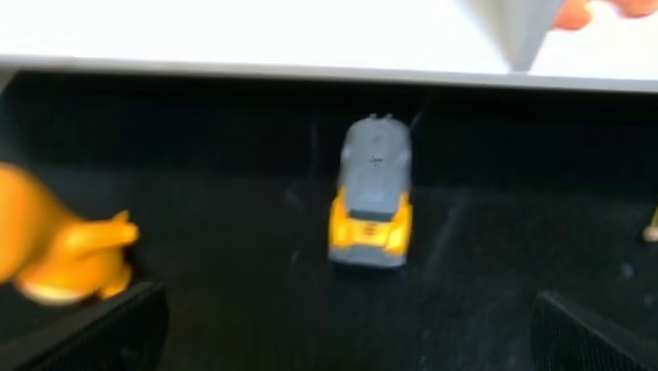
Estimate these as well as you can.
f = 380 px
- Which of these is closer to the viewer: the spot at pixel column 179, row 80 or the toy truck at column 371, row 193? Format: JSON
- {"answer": "toy truck at column 371, row 193"}
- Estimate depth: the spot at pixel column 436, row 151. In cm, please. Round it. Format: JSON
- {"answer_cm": 36}
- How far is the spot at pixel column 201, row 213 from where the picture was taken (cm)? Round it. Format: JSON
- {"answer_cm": 34}
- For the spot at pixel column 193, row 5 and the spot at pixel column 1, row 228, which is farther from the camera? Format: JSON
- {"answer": "spot at pixel column 193, row 5"}
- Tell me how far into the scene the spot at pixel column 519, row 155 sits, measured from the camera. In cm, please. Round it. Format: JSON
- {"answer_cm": 36}
